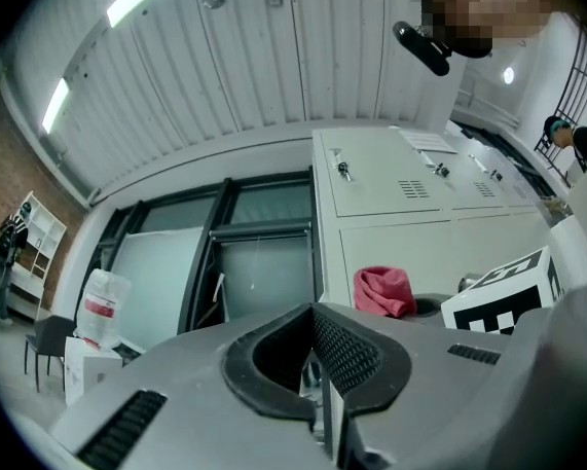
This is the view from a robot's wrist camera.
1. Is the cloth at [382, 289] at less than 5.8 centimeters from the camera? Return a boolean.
false
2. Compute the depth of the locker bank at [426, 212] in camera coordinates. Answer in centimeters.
27.1 centimeters
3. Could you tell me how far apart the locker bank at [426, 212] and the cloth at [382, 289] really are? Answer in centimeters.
26.0 centimeters
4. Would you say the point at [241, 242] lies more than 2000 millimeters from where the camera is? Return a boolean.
false
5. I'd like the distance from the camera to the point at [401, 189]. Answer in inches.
12.4 inches
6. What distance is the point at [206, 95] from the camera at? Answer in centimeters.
106.1 centimeters
